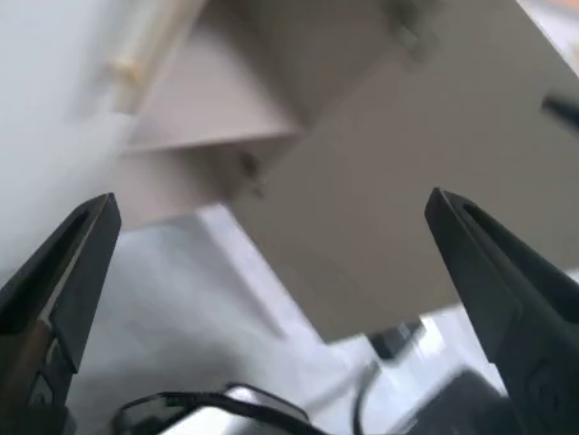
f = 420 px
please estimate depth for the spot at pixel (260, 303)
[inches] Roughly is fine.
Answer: Roughly 42 in from the viewpoint.
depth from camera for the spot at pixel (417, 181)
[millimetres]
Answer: It's about 674 mm away.
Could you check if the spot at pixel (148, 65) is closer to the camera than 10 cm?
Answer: no
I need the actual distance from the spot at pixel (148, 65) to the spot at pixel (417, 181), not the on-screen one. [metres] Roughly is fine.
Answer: The distance is about 0.48 m.
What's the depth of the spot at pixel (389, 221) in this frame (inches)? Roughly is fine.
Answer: Somewhere near 29 in.
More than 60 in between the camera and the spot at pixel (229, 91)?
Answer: no
